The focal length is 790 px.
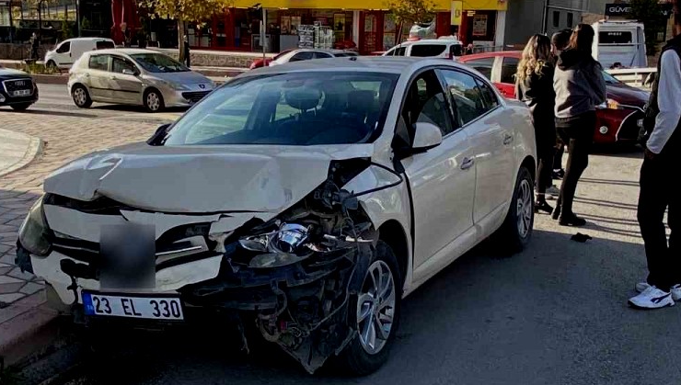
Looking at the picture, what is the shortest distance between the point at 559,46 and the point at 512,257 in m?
2.59

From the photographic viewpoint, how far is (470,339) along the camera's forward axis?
4774mm

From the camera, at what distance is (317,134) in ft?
15.9

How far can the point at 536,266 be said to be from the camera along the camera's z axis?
6341mm

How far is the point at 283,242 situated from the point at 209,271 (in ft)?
1.24

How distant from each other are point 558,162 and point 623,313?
497cm

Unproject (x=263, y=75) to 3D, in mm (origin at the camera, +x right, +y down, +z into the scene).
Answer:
(-551, -837, 5666)

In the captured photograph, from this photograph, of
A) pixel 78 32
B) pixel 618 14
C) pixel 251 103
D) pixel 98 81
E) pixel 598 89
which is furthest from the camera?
pixel 78 32

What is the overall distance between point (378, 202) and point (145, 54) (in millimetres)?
16672

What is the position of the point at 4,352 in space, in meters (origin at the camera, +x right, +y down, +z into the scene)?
(-1.83, 0.87, 4.28)

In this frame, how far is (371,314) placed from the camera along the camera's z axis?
4221 mm

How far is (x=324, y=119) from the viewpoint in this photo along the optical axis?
4.97 m

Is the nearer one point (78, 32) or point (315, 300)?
point (315, 300)

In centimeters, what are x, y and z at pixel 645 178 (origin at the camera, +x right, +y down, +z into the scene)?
(207, -9, 538)

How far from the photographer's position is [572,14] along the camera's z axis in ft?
164

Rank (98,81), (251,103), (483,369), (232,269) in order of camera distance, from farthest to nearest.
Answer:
1. (98,81)
2. (251,103)
3. (483,369)
4. (232,269)

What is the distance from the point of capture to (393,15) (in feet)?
122

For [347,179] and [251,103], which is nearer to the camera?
[347,179]

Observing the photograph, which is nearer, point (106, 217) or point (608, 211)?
point (106, 217)

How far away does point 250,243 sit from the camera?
375 cm

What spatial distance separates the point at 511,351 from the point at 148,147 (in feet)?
8.29

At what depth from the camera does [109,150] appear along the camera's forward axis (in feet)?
16.0

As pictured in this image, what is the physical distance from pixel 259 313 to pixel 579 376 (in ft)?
5.86
